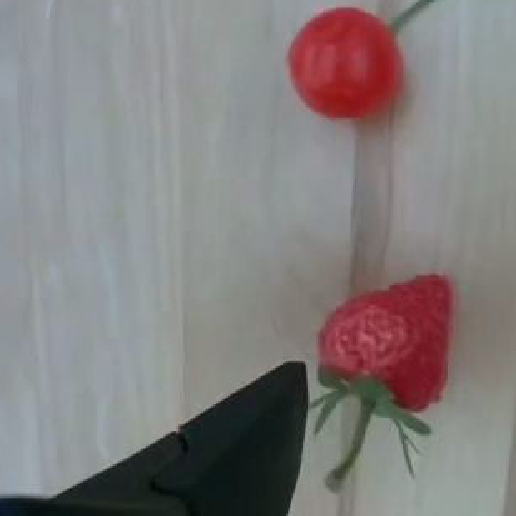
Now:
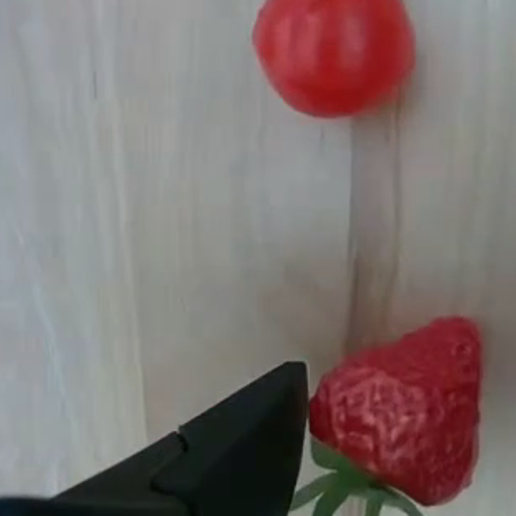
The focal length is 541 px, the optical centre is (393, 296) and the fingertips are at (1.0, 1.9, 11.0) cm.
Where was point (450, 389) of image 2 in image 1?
[424, 319]
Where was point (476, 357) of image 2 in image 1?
[447, 301]
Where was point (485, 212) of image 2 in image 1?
[455, 194]
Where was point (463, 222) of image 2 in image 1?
[439, 202]
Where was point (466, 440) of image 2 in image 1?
[436, 359]
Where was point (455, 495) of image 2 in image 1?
[428, 402]
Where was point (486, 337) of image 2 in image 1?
[456, 289]
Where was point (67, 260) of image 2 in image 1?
[129, 233]
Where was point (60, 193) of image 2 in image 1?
[128, 178]
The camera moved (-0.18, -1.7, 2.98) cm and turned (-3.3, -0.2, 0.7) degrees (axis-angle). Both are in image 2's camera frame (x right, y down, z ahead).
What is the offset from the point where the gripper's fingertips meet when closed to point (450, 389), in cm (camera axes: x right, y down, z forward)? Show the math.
Same point in image 1: (424, 319)
Lens distortion: small
Without the rotation = (424, 319) rotated by (3.3, 0.2, -0.7) degrees = (426, 287)
Disparity in y = 287 - 389 = -102 px
Pixels from centre = 287 - 296 = -9 px
Depth = (focal length · move down - pixels from centre · move ahead) / disparity = (541 · (-1.7) - (-9) · 2.98) / (-102) = (-919.7 - (-26.82)) / (-102) = -892.88 / (-102) = 8.8 cm
Right of the camera = (x - centre x) · depth / focal length = (450 - 393) · 8.8 / 541 = 0.9 cm
Down from the camera = (y - centre y) · depth / focal length = (389 - 296) · 8.8 / 541 = 1.5 cm
From the fingertips = (right, down, depth) - fingertips = (0.9, 1.5, 8.8) - (1.0, 1.9, 11.0) = (-0.1, -0.4, -2.2) cm
Between the fingers? maybe
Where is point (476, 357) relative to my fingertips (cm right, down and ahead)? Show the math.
Same point in image 1: (447, 301)
Lens distortion: small
Without the rotation = (447, 301) rotated by (3.3, 0.2, -0.7) degrees = (449, 269)
Disparity in y = 269 - 357 = -88 px
Pixels from centre = 269 - 296 = -27 px
Depth = (focal length · move down - pixels from centre · move ahead) / disparity = (541 · (-1.7) - (-27) · 2.98) / (-88) = (-919.7 - (-80.46)) / (-88) = -839.24 / (-88) = 9.5 cm
Right of the camera = (x - centre x) · depth / focal length = (476 - 393) · 9.5 / 541 = 1.5 cm
Down from the camera = (y - centre y) · depth / focal length = (357 - 296) · 9.5 / 541 = 1.1 cm
From the fingertips = (right, down, depth) - fingertips = (1.5, 1.1, 9.5) - (1.0, 1.9, 11.0) = (0.5, -0.8, -1.5) cm
Between the fingers? maybe
